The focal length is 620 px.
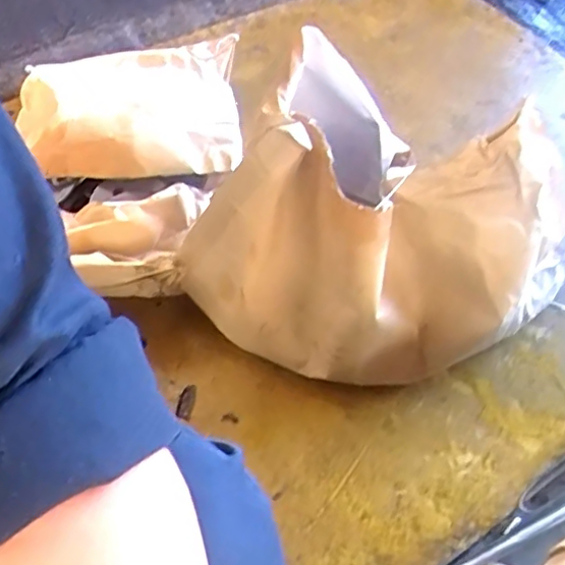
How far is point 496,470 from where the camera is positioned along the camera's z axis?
76.3 cm

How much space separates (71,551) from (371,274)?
1.666 feet

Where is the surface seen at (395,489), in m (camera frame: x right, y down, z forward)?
(0.134, 0.246, 0.741)

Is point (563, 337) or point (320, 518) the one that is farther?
point (563, 337)

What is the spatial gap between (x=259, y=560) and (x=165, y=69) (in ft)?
3.157

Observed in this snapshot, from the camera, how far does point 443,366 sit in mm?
802

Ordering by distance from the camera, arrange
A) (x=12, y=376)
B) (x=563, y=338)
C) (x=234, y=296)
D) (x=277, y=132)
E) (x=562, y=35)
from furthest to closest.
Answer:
(x=562, y=35) → (x=563, y=338) → (x=234, y=296) → (x=277, y=132) → (x=12, y=376)

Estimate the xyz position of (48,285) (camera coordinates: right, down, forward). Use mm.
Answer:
(-82, 1, 217)

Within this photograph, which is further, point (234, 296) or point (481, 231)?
point (234, 296)

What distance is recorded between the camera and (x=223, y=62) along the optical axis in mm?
1091

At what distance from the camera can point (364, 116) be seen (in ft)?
2.527

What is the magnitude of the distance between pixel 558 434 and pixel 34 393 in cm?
73.1

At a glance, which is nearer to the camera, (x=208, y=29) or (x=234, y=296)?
(x=234, y=296)

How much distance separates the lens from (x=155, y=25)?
132.8 cm

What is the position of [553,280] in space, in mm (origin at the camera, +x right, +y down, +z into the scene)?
(375, -3, 864)

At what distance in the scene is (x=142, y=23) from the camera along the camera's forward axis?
1.338m

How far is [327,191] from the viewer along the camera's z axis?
66.8 centimetres

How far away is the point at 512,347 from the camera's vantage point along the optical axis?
33.17 inches

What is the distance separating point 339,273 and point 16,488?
0.528 meters

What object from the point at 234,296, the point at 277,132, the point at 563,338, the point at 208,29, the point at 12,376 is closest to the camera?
the point at 12,376

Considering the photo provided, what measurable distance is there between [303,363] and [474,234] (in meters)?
0.258

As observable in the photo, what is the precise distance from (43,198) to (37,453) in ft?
0.297

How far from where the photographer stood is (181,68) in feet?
3.464
